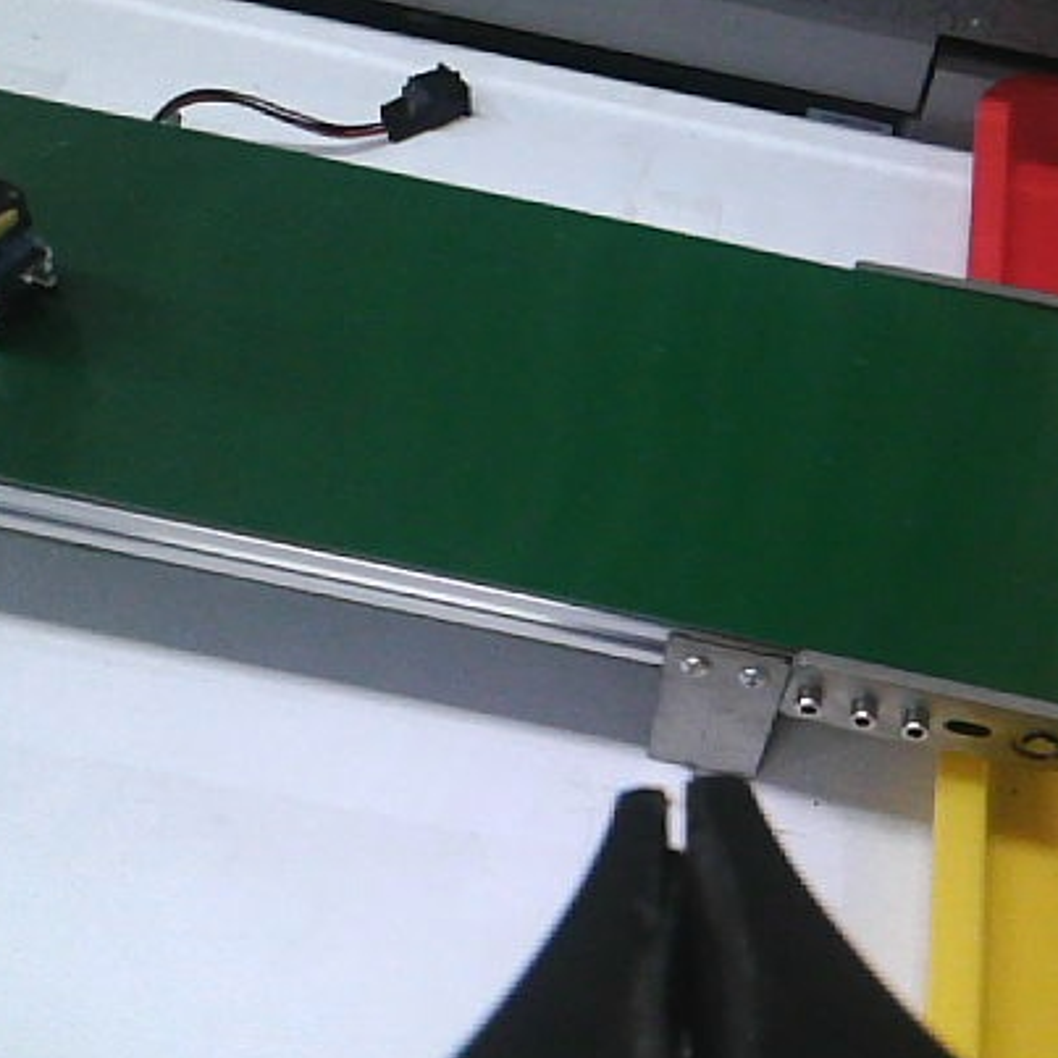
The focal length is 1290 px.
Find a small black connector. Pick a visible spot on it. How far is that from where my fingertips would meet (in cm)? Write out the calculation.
Where the fingertips would meet: pixel (705, 885), depth ≈ 11.7 cm
Small black connector: pixel (431, 101), depth ≈ 54.1 cm
Forward = object depth − fingertip depth = 54.1 − 11.7 = 42.4 cm
Right of the fingertips ≈ -10.3 cm
Down from the fingertips ≈ -21.1 cm
Straight-line distance = √(forward² + right² + down²) = √(42.4² + (-10.3)² + (-21.1)²) = 48.5 cm
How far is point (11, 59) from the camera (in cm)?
54.5
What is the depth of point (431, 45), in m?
0.581
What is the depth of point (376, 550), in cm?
33.8
